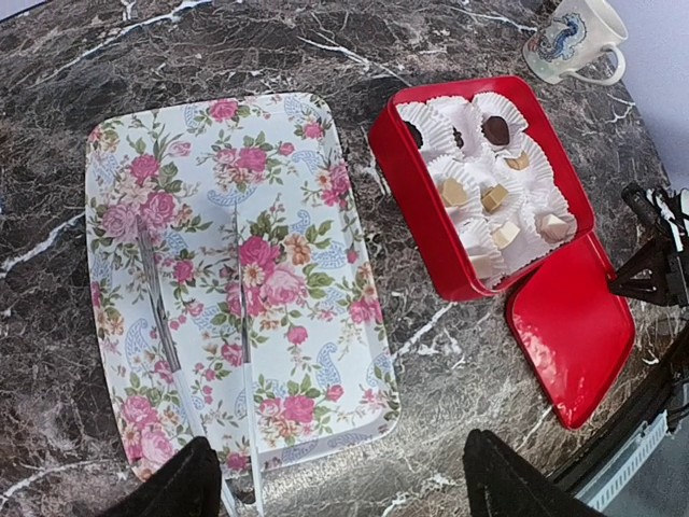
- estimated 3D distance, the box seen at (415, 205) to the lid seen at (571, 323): 23.4 centimeters
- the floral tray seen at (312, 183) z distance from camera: 30.3 centimeters
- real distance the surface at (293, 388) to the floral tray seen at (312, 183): 16.5 centimeters
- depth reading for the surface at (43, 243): 23.8 centimeters
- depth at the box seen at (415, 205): 29.8 centimeters
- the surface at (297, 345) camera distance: 27.3 centimeters
